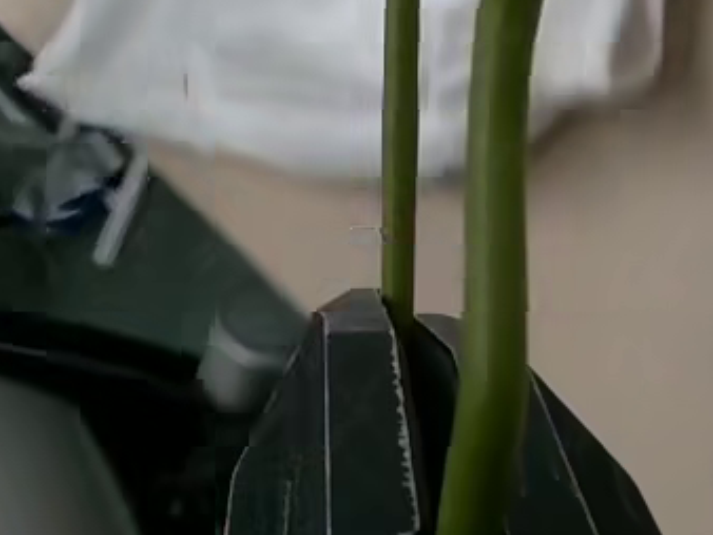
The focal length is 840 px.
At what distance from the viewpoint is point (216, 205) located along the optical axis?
29.9 centimetres

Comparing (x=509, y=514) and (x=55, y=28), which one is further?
(x=55, y=28)

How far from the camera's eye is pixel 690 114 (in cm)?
17.6

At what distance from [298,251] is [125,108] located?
0.404ft

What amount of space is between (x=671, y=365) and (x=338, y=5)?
0.465 feet

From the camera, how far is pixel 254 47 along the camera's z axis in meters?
0.280

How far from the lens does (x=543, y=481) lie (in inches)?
2.49

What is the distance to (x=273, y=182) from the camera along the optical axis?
0.278 m

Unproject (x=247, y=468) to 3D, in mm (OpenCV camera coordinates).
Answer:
(-9, 16, 67)

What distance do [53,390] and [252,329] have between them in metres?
0.124

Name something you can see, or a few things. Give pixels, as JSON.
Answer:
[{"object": "wire", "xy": [496, 194]}]

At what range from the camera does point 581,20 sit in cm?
16.8

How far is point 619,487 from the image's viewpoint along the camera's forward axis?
0.064 metres

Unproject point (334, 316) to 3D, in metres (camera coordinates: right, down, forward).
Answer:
(-0.002, 0.005, 0.080)

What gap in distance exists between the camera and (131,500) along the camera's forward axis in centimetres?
30.7

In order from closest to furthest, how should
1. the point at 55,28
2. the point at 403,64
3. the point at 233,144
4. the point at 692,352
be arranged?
the point at 403,64 < the point at 692,352 < the point at 233,144 < the point at 55,28

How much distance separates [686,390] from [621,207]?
0.042 metres
